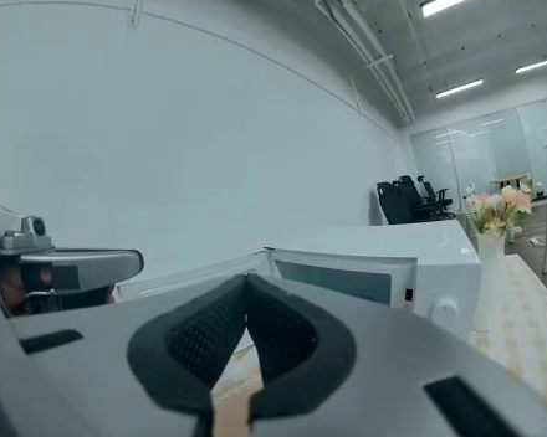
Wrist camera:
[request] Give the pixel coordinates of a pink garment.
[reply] not in the image
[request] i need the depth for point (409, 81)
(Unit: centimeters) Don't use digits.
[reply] three hundred thirty-one centimetres
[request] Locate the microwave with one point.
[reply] (372, 270)
